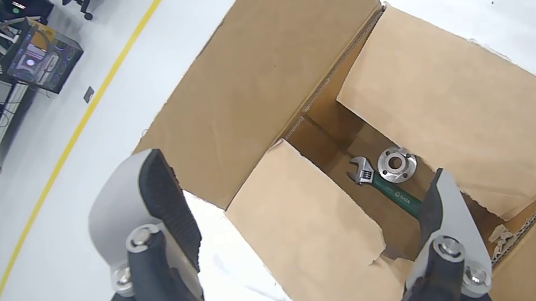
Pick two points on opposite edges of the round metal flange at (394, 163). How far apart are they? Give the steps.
Actual size ≈ 5.4 cm
Edge pixels: (380, 157), (413, 173)
Size in pixels = √((413 - 380)² + (173 - 157)²) = 37 px
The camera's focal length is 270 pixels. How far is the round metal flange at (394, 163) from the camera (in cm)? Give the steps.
Distance = focal length · actual size / size in pixels = 270 · 5.4 / 37 = 39.4 cm
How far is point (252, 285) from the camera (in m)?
0.457
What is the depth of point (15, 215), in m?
2.067
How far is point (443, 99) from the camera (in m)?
0.260
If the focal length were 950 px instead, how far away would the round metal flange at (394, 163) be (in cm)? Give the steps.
Distance = focal length · actual size / size in pixels = 950 · 5.4 / 37 = 138.6 cm
